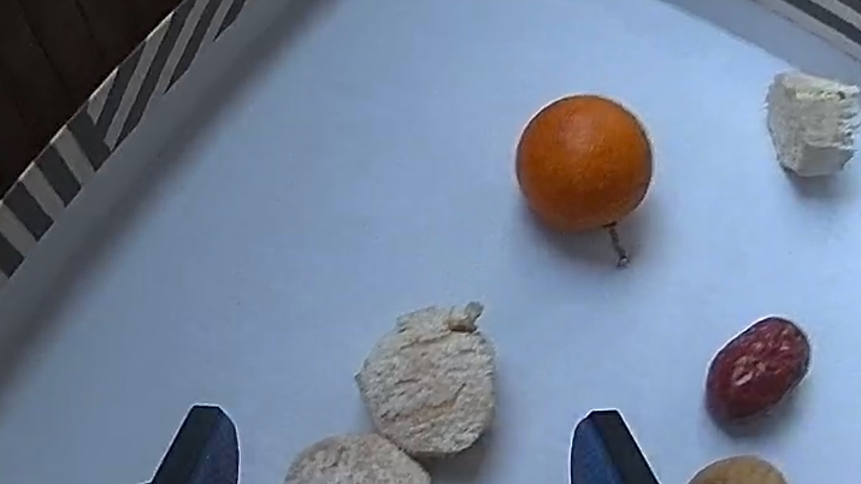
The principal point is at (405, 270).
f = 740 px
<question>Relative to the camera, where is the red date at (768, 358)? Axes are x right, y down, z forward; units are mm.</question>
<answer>(83, 24, 151)</answer>
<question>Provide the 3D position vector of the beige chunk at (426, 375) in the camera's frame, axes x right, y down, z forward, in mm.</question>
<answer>(5, 25, 148)</answer>
